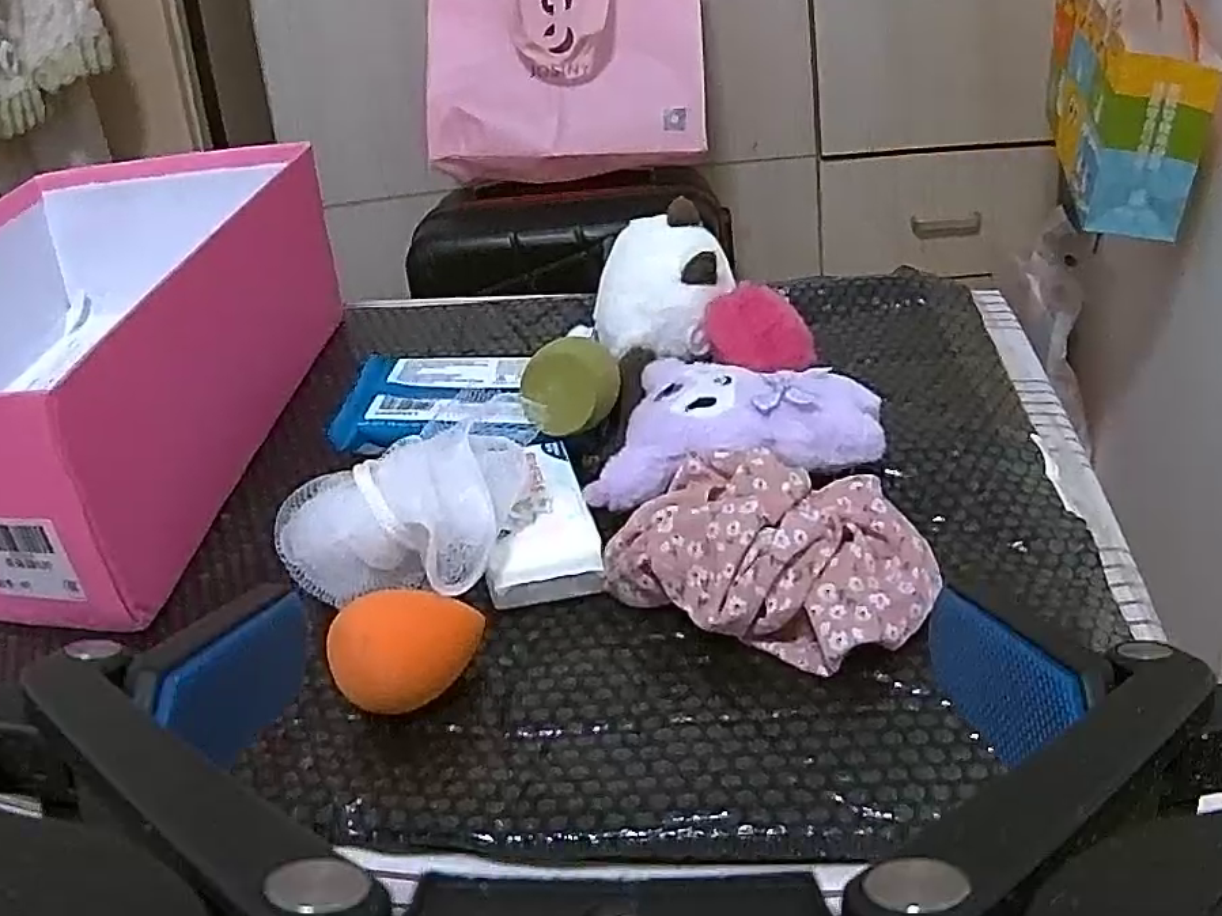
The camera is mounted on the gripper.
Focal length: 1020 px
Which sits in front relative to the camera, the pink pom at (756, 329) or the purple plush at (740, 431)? purple plush
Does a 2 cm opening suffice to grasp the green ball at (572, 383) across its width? Nope.
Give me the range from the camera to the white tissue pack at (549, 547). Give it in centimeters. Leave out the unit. 35.4
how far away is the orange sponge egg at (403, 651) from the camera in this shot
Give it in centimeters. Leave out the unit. 30.2
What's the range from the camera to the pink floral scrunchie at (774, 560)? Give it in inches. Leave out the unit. 12.2
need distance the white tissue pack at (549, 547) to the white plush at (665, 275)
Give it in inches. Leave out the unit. 6.5
